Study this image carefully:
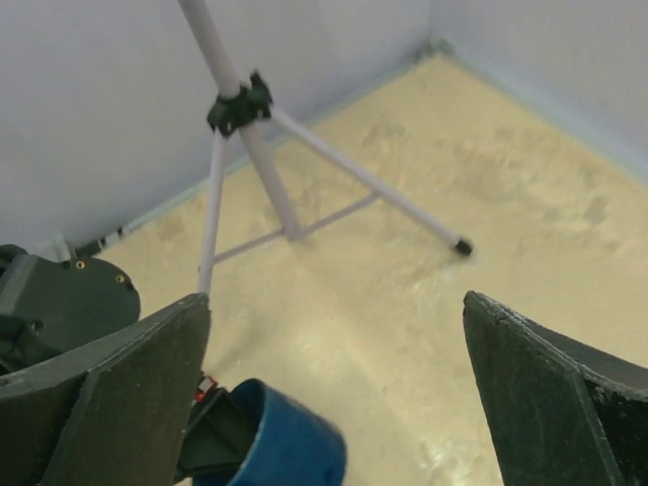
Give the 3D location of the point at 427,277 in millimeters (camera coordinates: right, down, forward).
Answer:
(131, 44, 549)

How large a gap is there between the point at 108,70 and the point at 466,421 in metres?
0.606

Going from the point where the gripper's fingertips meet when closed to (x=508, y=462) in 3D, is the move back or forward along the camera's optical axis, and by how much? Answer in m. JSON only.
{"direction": "back", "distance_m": 0.041}

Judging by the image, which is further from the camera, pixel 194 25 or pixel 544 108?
pixel 544 108

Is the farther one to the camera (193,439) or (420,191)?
(420,191)

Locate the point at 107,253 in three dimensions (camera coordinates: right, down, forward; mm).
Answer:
(-327, 16, 673)

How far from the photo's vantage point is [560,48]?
0.600 m

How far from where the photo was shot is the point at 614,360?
8.7cm

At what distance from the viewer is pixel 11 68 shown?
0.521m

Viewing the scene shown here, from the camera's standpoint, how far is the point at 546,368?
87 millimetres

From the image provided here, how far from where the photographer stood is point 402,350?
505 millimetres

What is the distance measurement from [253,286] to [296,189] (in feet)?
0.549

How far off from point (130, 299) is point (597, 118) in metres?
0.647

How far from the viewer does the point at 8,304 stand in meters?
0.219

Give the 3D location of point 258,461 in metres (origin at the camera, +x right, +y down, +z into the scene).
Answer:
(-0.042, 0.140, 0.281)

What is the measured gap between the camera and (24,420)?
0.063m

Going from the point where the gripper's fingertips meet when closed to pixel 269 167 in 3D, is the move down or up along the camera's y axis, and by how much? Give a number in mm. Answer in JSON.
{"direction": "up", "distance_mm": 110}

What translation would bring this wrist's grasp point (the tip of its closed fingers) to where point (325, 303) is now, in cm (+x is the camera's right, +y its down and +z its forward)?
(-0.1, 4.8, 40.9)

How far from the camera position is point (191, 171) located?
74.5 cm

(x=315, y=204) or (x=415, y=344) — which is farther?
(x=315, y=204)

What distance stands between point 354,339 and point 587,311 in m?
0.269

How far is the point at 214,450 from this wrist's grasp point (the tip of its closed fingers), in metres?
0.236

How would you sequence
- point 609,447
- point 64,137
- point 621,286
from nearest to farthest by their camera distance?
point 609,447 < point 621,286 < point 64,137

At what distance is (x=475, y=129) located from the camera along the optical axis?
67.4 cm

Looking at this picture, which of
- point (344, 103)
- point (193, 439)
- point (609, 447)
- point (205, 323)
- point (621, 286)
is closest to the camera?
point (609, 447)

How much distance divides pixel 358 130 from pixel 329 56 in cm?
14.3

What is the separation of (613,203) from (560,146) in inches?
4.55
